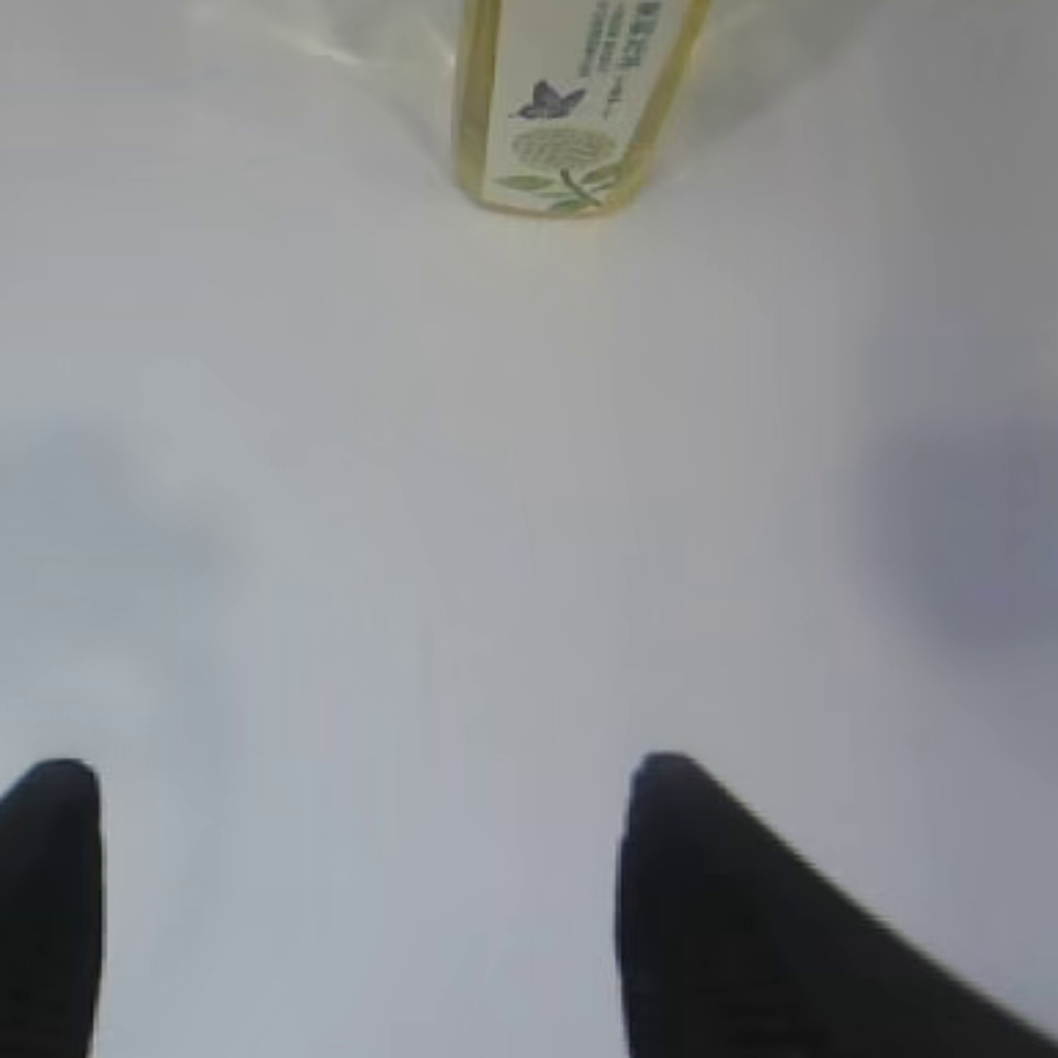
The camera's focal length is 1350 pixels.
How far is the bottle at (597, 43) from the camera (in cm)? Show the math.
Physical span ~ 5.7 cm
Edge pixels: (462, 32), (690, 52)
Apparent span = sqrt((690 - 462)**2 + (52 - 32)**2) = 229 px
Distance from the camera = focal length * physical span / apparent span = 1350 * 5.7 / 229 = 33.6 cm
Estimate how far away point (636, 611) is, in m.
0.399
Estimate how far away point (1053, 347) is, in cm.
41.1
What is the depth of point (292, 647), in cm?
40.1
